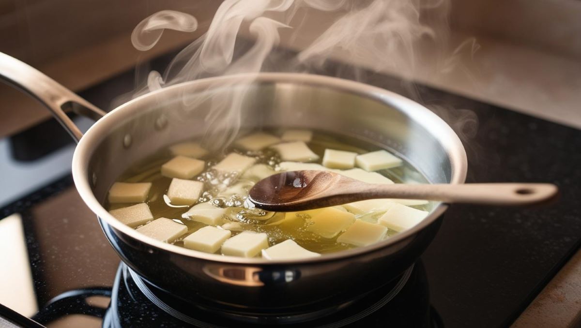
How long is the pan interior physically?
270mm
What's the physical length of the butter cube located at [287, 251]?
36mm
Figure out whether the wooden spoon or the pan interior is nearer the camera.
The wooden spoon
